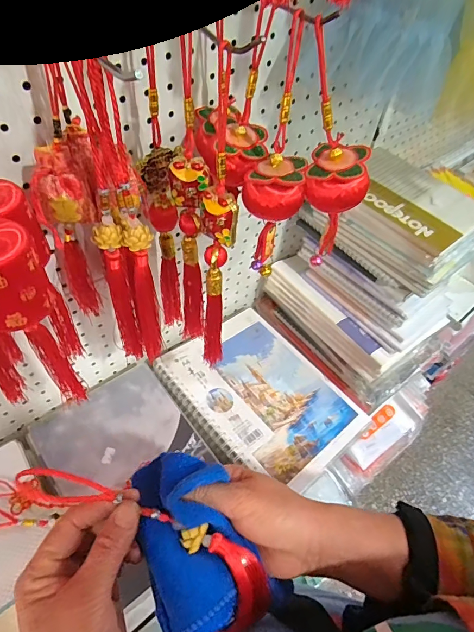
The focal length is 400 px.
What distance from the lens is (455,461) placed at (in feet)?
4.53

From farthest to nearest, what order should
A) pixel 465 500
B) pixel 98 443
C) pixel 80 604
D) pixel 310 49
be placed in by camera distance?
pixel 465 500, pixel 98 443, pixel 310 49, pixel 80 604

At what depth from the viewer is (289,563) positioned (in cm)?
29.8

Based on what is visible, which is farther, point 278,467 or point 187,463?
point 278,467

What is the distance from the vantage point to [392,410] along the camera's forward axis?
2.880 ft

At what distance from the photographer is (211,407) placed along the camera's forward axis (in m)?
0.58

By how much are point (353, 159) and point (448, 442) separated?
55.42 inches

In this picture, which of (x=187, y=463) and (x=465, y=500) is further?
(x=465, y=500)

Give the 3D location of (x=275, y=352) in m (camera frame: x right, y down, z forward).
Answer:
(0.064, 0.062, 0.669)

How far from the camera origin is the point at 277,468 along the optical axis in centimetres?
53.9

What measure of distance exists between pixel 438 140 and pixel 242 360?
0.66 m

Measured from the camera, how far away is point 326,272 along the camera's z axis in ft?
2.09

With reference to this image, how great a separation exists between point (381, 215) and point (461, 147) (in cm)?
67.4

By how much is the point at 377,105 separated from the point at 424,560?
59.4 centimetres

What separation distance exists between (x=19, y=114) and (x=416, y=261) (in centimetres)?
45.5

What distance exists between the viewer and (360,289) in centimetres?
60.8

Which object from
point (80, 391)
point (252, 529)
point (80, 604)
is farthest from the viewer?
point (80, 391)

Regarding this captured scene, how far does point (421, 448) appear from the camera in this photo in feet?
4.60

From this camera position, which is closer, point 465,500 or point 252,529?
point 252,529

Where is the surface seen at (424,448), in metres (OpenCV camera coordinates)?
(0.665, 0.468, 1.402)

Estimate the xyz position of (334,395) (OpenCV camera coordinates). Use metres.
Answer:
(0.157, 0.129, 0.641)

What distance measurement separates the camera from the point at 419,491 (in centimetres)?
133.0

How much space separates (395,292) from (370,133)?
0.910ft
